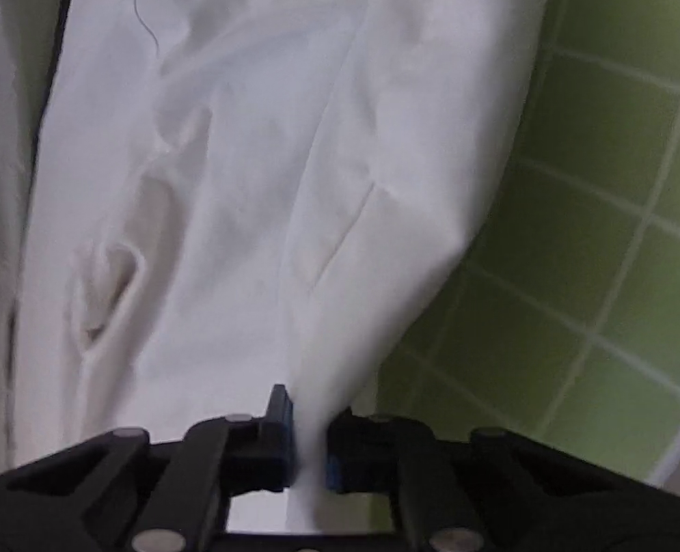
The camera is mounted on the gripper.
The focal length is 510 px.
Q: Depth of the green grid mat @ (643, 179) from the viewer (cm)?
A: 11.6
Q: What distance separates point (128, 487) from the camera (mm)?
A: 70
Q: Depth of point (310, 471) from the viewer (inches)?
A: 4.1
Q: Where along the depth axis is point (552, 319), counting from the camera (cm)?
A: 13.7
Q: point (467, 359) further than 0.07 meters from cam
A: yes
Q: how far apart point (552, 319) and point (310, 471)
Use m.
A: 0.080
